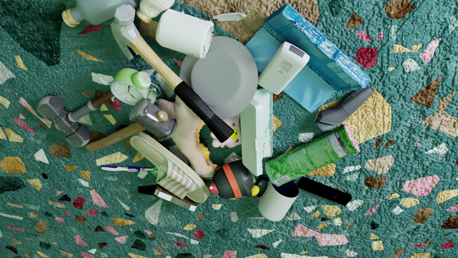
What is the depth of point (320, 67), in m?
0.654
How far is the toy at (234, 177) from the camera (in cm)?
85.3
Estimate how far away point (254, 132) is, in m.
0.737
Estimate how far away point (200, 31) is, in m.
0.612
